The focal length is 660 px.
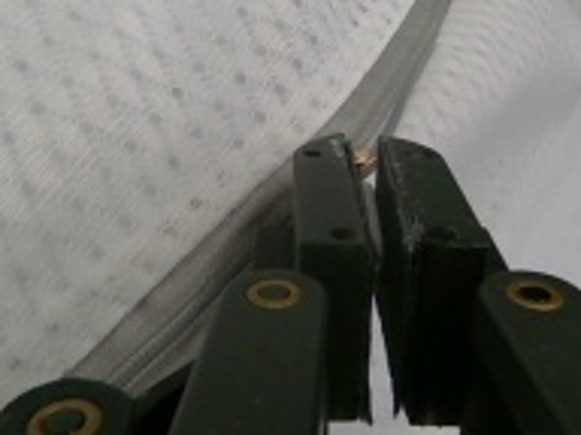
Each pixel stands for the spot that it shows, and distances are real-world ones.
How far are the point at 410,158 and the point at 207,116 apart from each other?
0.058 meters

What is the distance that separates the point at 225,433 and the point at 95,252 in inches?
3.23

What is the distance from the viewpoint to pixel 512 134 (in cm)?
20.5

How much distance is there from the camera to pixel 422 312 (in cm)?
8.3

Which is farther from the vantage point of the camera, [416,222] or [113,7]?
[113,7]

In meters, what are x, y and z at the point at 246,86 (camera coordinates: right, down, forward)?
(-0.010, -0.032, 0.156)

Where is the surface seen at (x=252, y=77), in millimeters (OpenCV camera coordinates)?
(-9, -34, 157)

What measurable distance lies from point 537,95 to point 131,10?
136 millimetres

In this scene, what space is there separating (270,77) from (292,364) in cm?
10.8

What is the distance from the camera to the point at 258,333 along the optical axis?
0.224 ft

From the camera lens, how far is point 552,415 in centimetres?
5.7

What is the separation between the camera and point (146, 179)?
0.138 meters

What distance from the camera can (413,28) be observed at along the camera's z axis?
193 mm

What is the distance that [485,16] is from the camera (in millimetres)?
206

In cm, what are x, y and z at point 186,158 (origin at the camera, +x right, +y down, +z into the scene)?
(-2.3, -1.3, 14.4)

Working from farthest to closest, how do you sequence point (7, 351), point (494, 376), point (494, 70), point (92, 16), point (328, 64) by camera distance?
1. point (494, 70)
2. point (328, 64)
3. point (92, 16)
4. point (7, 351)
5. point (494, 376)

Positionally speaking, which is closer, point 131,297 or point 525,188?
point 131,297

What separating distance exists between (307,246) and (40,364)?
0.178 ft

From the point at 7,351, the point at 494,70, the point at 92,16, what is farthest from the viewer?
the point at 494,70

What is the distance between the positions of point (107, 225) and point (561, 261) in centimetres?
15.6

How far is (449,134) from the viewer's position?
184 mm

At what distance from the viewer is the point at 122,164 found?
136 millimetres

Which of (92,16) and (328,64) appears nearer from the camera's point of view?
(92,16)
